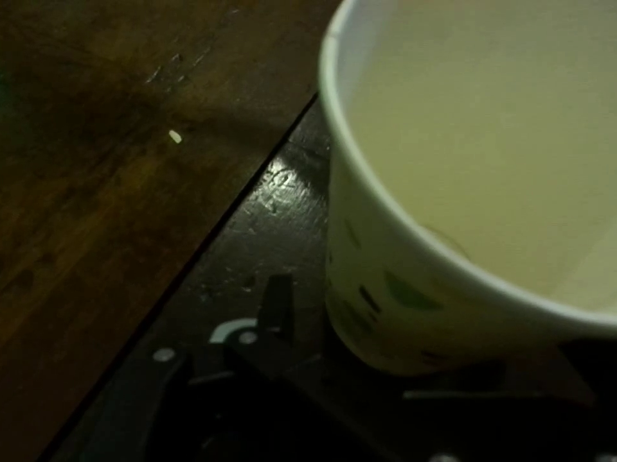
- Please tell me the depth of the surface at column 261, row 180 as seen from the camera. Answer in a sentence.
- I'd estimate 206 millimeters.
- At what distance from the camera does the surface at column 44, row 32 appear? Tell me briefly.
- Approximately 259 millimeters.
- Taking 200 millimeters as the threshold, is the surface at column 168, row 364 beyond it from the camera? Write 1 for yes and 0 for no.
- 0
